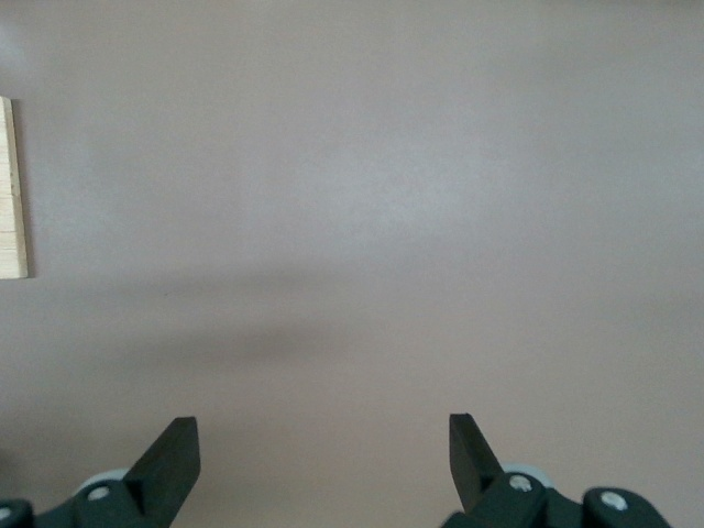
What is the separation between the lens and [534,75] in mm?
591

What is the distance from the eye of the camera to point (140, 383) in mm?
601

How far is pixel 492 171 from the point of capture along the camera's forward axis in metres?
0.601

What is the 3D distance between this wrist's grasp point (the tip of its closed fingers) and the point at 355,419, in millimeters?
486

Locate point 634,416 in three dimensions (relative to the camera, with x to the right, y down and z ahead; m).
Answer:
(0.426, 0.230, 0.642)

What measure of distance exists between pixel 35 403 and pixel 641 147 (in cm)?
93.8

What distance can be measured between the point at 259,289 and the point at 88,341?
0.250m

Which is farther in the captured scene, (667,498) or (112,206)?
(667,498)

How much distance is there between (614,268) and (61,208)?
78.9cm

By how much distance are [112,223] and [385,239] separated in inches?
14.87

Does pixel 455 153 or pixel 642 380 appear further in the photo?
pixel 642 380

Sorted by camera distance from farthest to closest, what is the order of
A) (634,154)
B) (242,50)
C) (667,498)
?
1. (667,498)
2. (634,154)
3. (242,50)

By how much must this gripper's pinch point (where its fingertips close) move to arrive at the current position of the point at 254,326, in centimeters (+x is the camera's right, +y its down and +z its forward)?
(-13.1, 2.6, 43.9)

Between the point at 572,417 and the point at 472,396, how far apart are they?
6.28 inches

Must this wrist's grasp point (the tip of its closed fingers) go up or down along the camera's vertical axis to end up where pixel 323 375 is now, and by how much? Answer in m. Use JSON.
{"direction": "down", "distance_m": 0.099}

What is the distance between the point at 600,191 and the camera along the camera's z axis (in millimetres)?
610

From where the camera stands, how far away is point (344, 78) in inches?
22.87

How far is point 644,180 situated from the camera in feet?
2.007

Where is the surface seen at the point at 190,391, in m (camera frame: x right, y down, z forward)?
(-0.234, 0.179, 0.606)

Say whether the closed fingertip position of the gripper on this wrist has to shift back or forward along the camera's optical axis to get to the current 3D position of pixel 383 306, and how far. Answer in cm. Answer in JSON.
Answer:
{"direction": "forward", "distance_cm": 44.6}

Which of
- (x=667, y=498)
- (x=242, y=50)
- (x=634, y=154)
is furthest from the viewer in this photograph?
(x=667, y=498)

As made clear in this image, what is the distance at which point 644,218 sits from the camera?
617 millimetres

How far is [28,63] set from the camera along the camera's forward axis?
0.560 metres

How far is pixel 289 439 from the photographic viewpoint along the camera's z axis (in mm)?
618

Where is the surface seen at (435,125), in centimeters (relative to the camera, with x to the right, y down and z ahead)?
(11.2, -19.5, 59.2)

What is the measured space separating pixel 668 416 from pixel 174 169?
0.815 metres
